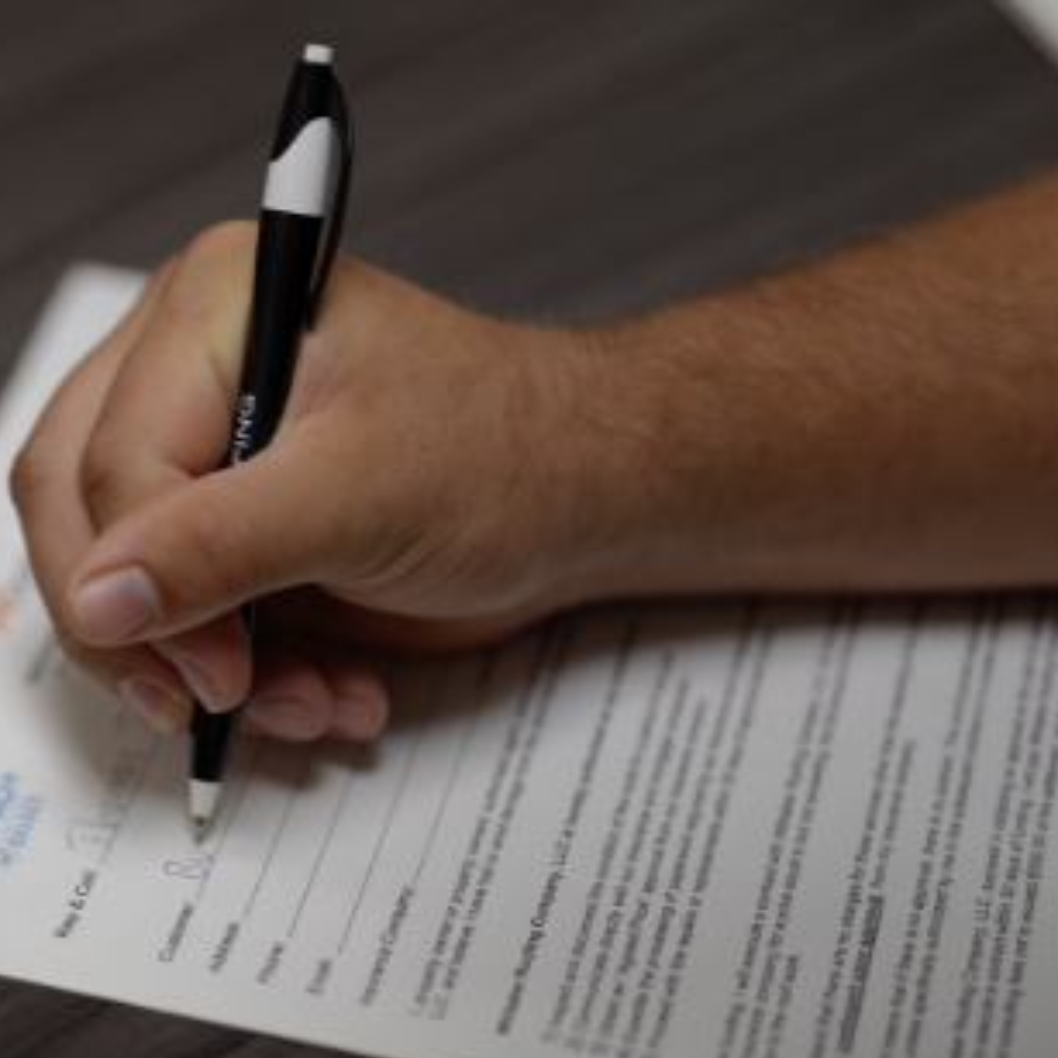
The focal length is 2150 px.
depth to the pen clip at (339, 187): 35 cm
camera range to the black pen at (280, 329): 34 cm
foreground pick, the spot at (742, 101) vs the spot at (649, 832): the spot at (649, 832)
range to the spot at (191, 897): 34 cm
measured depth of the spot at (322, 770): 36 cm
